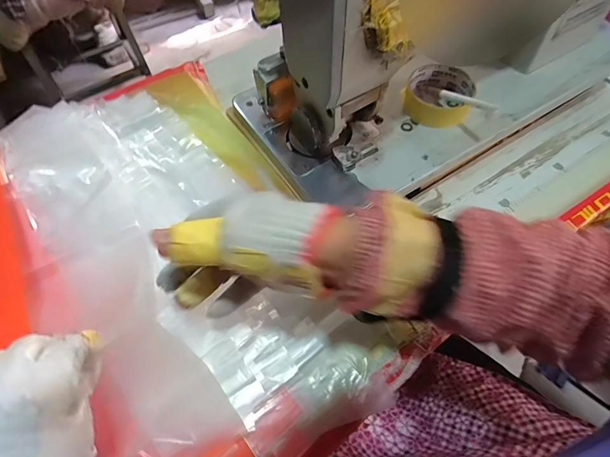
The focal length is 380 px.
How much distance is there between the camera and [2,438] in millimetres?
187

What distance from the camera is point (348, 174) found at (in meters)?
0.430

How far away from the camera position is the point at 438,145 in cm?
44.4

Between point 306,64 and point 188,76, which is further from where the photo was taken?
point 188,76

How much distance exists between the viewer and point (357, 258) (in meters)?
0.233

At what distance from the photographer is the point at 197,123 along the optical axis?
0.502 metres

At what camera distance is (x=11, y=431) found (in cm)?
18.8

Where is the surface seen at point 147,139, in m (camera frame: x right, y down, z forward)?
(-0.194, -0.110, 0.469)

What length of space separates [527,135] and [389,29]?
311 millimetres

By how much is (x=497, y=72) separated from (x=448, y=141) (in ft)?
0.579

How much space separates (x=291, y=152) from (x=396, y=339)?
0.791ft

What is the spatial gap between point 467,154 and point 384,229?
0.264 metres

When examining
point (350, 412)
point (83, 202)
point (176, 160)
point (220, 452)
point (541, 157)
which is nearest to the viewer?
point (220, 452)

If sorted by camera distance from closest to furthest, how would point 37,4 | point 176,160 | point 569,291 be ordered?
point 569,291, point 176,160, point 37,4

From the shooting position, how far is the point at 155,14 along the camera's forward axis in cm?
203.5

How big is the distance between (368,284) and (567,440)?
13.41 inches

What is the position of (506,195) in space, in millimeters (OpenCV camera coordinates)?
(250, -41, 474)

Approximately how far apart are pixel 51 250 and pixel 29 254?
20 millimetres

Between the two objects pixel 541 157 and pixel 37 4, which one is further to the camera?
pixel 37 4

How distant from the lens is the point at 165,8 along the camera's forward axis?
2123 millimetres

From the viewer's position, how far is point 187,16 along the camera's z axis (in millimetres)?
2020

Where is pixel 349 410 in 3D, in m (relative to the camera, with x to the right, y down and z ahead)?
(0.039, 0.159, 0.335)
